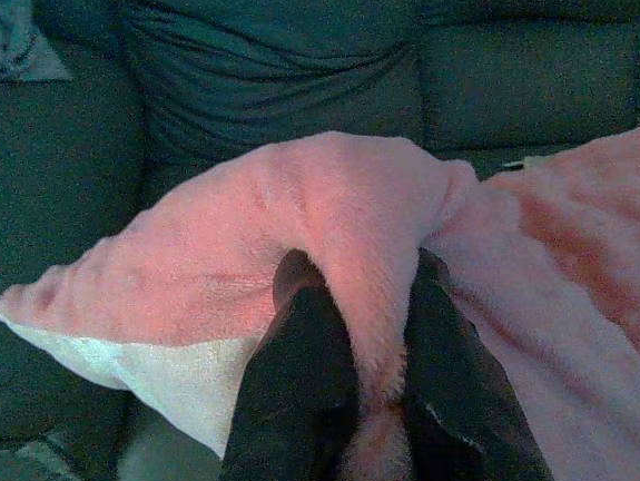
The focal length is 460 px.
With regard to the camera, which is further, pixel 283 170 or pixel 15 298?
pixel 15 298

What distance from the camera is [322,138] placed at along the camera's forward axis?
110 millimetres

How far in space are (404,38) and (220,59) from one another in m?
0.328

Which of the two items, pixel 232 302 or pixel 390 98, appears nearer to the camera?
pixel 232 302

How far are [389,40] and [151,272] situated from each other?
0.744 m

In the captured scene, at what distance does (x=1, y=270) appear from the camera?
1.089ft

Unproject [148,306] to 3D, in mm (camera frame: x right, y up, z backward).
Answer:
(-51, -20, -134)

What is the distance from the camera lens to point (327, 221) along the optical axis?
3.11 inches

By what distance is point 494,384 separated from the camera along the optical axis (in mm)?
60

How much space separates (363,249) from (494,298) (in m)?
0.045

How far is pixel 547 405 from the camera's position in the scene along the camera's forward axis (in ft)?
0.282

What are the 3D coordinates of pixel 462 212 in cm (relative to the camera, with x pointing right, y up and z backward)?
(3.6, 0.7, -11.5)

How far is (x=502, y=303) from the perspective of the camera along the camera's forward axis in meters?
0.098

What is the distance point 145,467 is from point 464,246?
0.400 m

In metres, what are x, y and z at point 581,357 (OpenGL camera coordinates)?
(0.055, -0.025, -0.093)

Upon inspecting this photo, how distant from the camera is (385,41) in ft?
2.522

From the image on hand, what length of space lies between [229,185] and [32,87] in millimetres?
546

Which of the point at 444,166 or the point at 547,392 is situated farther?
the point at 444,166

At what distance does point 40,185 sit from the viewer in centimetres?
41.3

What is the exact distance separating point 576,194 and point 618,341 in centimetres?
7.3

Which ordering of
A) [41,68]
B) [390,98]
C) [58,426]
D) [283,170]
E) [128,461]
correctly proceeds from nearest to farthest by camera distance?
[283,170], [58,426], [128,461], [41,68], [390,98]

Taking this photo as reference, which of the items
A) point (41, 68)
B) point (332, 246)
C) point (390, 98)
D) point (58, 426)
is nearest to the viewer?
point (332, 246)

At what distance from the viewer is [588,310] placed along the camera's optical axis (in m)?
0.105
